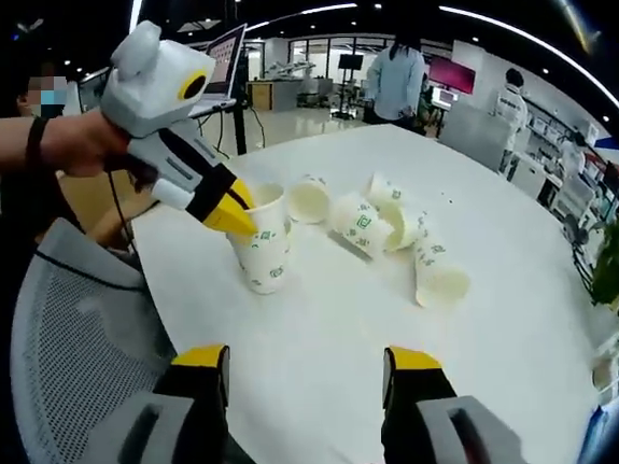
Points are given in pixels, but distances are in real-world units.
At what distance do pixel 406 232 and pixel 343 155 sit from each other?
40.5cm

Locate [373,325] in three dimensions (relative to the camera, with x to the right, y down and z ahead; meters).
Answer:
(0.075, 0.110, 0.244)

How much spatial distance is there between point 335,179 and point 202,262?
341 millimetres

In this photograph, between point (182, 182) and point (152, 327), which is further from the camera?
point (152, 327)

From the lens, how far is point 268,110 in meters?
4.308

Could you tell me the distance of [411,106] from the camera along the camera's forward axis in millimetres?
1430

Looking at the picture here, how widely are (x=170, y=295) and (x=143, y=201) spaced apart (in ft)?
0.868

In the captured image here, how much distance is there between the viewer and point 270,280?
0.828 ft

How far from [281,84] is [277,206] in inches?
191.20

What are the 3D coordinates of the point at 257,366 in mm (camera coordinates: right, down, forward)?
(-53, 139, 200)

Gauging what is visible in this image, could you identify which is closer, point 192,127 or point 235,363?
point 192,127

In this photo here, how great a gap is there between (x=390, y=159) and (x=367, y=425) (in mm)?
665

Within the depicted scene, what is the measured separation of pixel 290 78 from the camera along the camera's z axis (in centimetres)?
413.3

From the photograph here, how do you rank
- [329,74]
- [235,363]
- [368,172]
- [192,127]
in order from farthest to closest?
1. [329,74]
2. [368,172]
3. [235,363]
4. [192,127]

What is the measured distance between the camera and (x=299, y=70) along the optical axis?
4.118 metres

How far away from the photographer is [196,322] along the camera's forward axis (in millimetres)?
229

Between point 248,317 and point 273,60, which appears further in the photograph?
point 273,60

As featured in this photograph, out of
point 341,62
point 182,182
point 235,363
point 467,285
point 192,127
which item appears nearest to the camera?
point 182,182

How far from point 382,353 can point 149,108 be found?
0.307 m

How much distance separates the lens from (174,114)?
0.456ft

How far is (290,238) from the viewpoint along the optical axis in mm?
350

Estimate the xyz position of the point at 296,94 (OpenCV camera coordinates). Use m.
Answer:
(-0.267, -3.007, 4.269)

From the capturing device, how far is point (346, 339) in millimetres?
230
